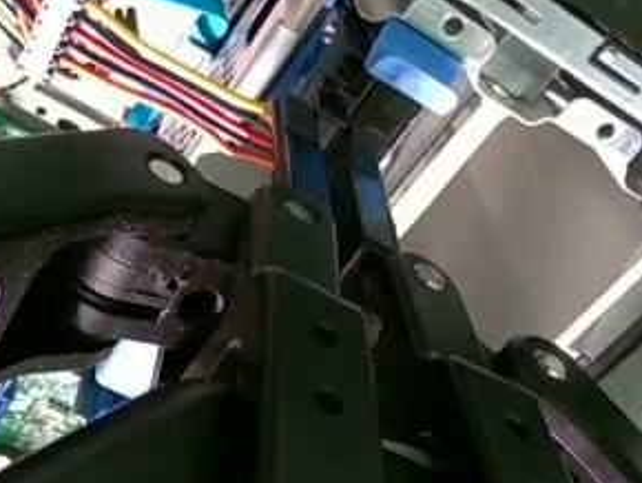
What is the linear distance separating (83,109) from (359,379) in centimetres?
24.7

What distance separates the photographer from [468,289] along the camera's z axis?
26.0 centimetres

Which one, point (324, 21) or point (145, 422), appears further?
point (324, 21)

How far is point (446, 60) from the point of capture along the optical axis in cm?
15.3

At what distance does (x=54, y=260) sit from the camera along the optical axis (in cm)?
10.3

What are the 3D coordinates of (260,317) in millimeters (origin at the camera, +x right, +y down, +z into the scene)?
(-7, 8, 93)

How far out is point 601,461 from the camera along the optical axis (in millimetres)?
111

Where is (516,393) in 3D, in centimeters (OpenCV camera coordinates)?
(2.2, 1.8, 10.4)

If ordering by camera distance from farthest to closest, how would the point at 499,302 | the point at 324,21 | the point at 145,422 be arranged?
the point at 499,302, the point at 324,21, the point at 145,422

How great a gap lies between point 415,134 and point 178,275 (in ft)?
0.237

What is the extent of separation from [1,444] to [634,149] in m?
0.320

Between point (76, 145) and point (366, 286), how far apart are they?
0.048 meters

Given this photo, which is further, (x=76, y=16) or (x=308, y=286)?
(x=76, y=16)

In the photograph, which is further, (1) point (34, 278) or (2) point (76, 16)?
(2) point (76, 16)

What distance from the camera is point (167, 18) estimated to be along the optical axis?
0.281m

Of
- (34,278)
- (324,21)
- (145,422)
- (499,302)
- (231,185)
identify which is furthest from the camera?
(499,302)

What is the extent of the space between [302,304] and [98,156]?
32 millimetres

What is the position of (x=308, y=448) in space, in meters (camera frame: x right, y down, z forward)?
(-0.001, 0.018, 0.078)

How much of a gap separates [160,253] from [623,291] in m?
0.101

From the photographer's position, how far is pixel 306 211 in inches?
4.73

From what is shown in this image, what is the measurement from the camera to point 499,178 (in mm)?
275

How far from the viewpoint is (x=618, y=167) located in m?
0.171

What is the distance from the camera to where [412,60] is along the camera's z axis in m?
0.149
